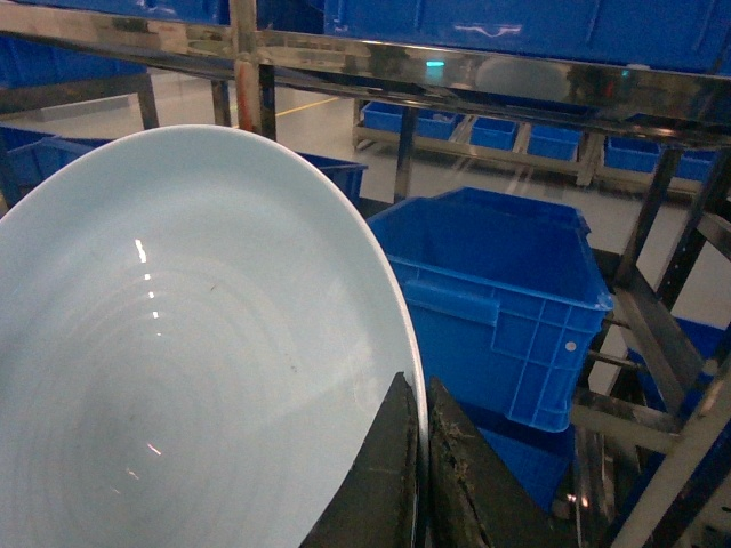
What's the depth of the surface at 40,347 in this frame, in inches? about 5.7 inches
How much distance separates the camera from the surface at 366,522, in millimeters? about 62 millimeters
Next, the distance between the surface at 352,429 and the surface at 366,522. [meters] about 0.046 meters
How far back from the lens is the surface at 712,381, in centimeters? about 54.4 centimeters
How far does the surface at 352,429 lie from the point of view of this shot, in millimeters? about 107 millimeters
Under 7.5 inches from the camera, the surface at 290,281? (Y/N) Y
